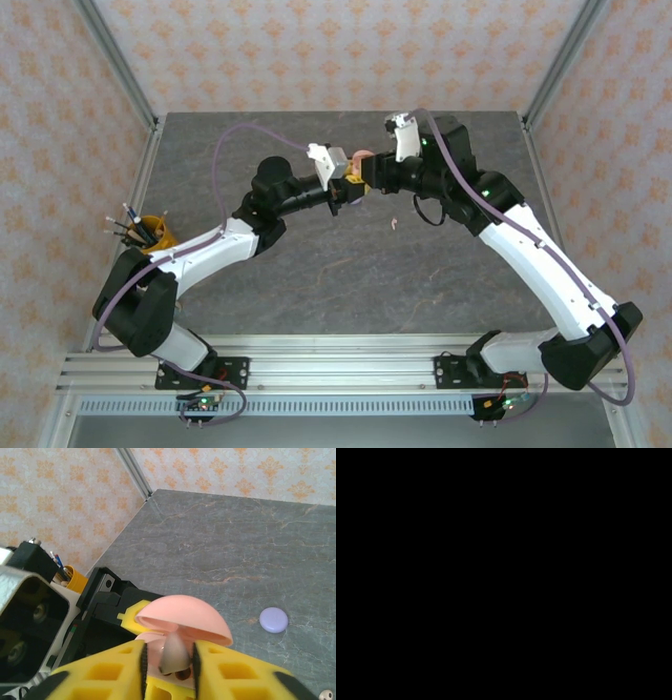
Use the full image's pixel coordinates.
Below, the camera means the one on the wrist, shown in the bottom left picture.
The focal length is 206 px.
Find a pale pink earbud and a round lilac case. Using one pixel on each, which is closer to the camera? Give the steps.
Pale pink earbud: pixel (173, 653), depth ≈ 9.2 cm
Round lilac case: pixel (274, 619), depth ≈ 38.2 cm
Depths: 9.2 < 38.2
Answer: pale pink earbud
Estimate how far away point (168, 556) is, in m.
0.60
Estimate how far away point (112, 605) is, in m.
0.13
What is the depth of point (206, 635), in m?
0.09
